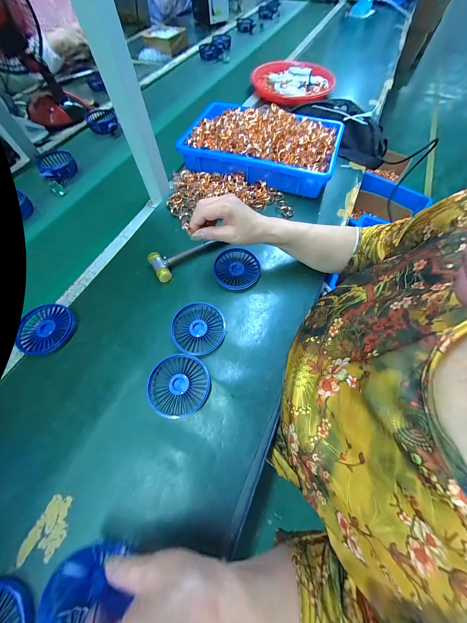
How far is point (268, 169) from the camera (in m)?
0.469
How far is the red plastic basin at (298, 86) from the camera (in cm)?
76.4
